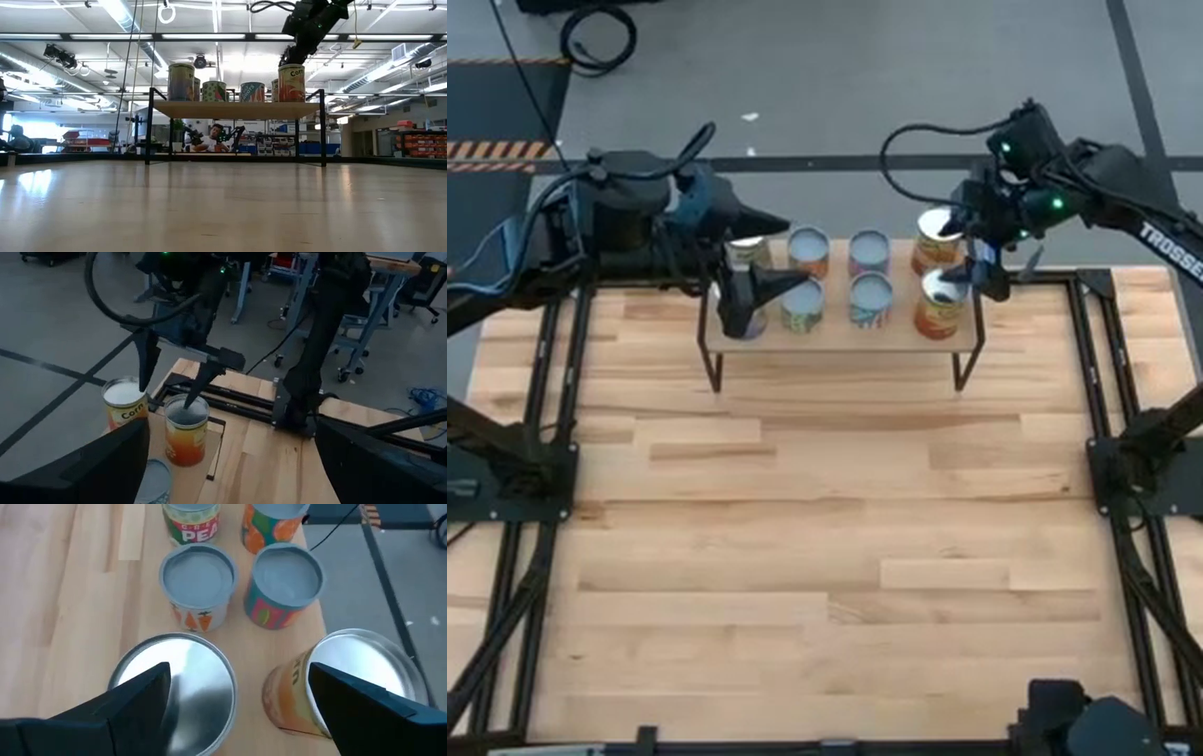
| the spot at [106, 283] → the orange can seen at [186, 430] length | 3.80 m |
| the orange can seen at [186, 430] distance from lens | 0.38 m |
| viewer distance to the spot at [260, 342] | 2.87 m |
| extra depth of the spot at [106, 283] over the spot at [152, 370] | 3.20 m |
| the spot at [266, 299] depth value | 3.85 m |
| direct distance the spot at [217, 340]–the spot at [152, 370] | 2.44 m |
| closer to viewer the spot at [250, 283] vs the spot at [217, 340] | The spot at [217, 340] |
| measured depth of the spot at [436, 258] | 3.94 m |
